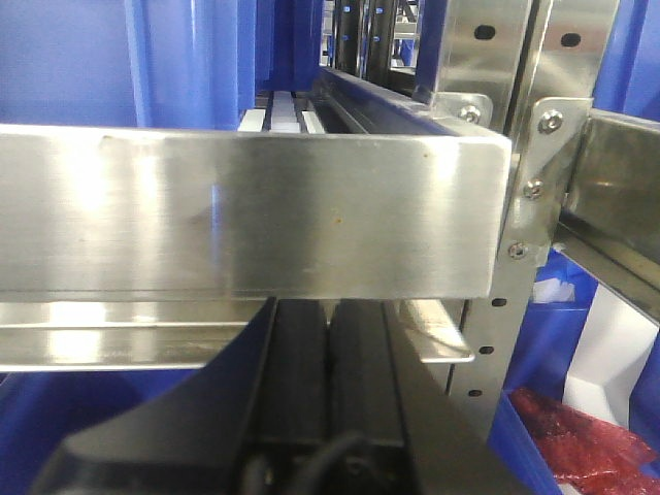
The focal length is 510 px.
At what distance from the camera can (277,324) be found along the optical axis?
9.9 centimetres

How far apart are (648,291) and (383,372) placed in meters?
0.286

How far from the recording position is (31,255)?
0.657 feet

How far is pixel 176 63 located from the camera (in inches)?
8.58

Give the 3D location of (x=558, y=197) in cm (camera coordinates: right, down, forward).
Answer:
(16.7, -1.9, 35.8)

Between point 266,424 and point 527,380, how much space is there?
0.950 meters

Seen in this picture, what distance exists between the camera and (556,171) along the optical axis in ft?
1.134

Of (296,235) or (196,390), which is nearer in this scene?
(196,390)

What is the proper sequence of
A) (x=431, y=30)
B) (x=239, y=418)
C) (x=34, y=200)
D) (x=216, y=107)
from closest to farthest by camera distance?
(x=239, y=418), (x=34, y=200), (x=216, y=107), (x=431, y=30)

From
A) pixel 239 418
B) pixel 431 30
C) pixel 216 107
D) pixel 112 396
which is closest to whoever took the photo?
pixel 239 418

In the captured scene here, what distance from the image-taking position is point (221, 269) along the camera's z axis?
209 millimetres

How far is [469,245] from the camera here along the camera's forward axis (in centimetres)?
21.6

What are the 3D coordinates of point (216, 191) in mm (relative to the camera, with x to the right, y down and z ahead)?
(-40, -13, 198)

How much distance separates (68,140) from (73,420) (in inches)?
30.72

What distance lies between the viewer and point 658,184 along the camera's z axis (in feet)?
0.929

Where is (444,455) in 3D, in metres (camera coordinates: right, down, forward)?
(0.016, 0.029, 0.064)

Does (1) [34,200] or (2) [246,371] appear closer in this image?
(2) [246,371]

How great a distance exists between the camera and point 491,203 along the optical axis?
0.698 feet

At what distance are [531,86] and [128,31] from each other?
229 mm

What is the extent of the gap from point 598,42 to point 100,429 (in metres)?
0.332

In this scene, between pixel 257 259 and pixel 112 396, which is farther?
pixel 112 396

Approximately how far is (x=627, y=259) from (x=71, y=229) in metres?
0.314

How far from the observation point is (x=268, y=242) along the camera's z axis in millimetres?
207
